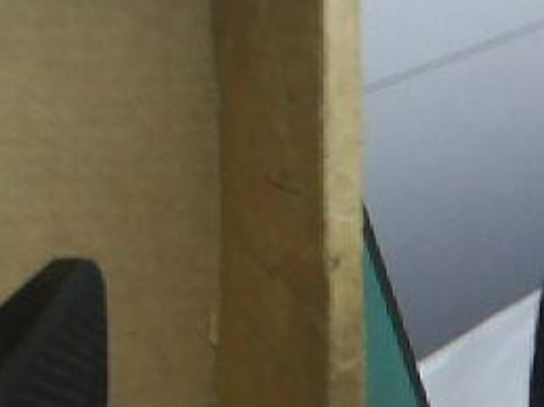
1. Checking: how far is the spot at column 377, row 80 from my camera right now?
About 535 millimeters.
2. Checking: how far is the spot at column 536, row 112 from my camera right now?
About 548 millimeters.
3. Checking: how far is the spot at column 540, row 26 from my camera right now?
About 545 millimeters.
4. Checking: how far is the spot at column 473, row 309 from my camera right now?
About 553 millimeters.
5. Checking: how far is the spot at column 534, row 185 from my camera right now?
About 551 millimeters.
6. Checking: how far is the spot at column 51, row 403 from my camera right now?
About 103 millimeters.
